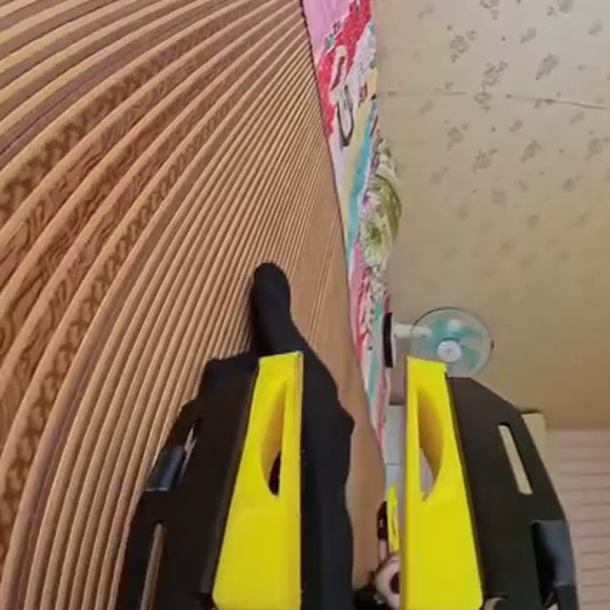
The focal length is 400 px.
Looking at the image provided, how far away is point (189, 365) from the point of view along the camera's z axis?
25.0 centimetres

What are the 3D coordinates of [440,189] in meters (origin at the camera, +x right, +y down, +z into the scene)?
(0.586, -0.527, 1.696)

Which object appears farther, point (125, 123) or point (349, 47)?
point (349, 47)

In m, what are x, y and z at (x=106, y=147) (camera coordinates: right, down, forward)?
(-0.095, -0.076, 0.175)

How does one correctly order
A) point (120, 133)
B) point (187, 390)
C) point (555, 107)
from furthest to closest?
point (555, 107), point (187, 390), point (120, 133)

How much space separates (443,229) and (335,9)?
1332mm

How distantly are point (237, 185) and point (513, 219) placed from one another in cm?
176.9

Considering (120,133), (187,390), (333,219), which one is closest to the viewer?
(120,133)

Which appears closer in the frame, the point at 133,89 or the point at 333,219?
the point at 133,89

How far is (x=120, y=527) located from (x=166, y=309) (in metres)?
0.122

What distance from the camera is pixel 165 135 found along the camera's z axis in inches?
8.71

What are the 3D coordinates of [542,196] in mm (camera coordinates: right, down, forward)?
(1044, -525, 1592)

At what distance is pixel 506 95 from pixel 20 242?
1.645 metres

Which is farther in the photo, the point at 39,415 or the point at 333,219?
the point at 333,219

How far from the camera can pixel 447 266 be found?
2.043 metres

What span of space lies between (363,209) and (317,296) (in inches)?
32.21

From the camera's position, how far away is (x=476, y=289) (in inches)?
84.06

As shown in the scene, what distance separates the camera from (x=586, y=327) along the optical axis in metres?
2.170

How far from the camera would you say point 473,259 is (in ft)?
6.465

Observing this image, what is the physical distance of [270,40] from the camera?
37.0cm

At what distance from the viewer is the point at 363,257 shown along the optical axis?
1.330m

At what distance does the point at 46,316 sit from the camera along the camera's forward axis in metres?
0.144

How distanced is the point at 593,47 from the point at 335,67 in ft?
3.679
